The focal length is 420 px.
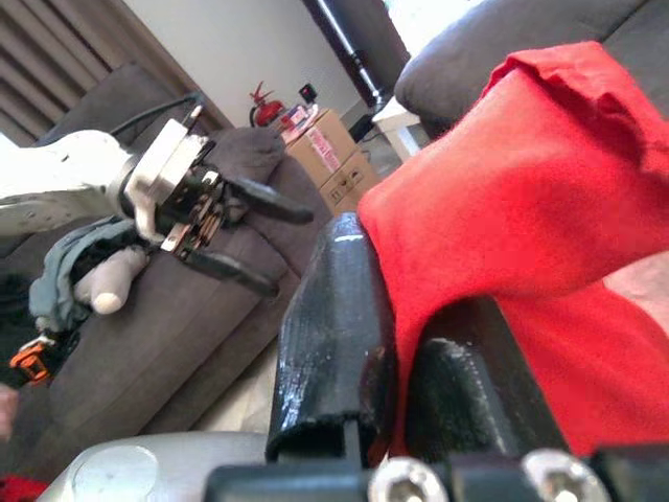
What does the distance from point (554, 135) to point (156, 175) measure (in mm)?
264

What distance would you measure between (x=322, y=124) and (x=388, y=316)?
1412 mm

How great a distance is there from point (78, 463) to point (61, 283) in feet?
3.403

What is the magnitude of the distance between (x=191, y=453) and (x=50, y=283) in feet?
3.611

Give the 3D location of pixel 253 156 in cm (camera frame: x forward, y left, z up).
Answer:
(109.4, 20.7, 22.3)

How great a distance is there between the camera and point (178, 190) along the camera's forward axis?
0.290 metres

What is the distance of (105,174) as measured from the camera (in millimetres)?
312

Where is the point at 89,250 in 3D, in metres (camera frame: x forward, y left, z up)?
(1.190, 0.691, -0.023)

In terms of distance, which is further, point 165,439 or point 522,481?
point 165,439

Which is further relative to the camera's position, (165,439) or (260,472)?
(165,439)

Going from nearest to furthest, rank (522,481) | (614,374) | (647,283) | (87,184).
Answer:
1. (522,481)
2. (614,374)
3. (87,184)
4. (647,283)

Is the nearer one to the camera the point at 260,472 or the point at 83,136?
the point at 260,472

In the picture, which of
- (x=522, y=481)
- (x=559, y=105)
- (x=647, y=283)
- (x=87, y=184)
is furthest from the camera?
(x=647, y=283)

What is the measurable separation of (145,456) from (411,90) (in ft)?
2.427

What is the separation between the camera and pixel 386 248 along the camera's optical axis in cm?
6.4

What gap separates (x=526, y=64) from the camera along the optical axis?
2.78 inches

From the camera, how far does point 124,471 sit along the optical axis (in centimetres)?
30.2

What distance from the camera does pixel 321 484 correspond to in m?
0.044

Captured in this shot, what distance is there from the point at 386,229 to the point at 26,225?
1.290ft

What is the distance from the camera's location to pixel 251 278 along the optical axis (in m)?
0.368

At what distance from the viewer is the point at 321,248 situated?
7.6 cm

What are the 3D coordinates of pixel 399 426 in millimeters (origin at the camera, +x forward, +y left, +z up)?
(62, -10, -27)

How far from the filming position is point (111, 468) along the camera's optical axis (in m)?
0.303
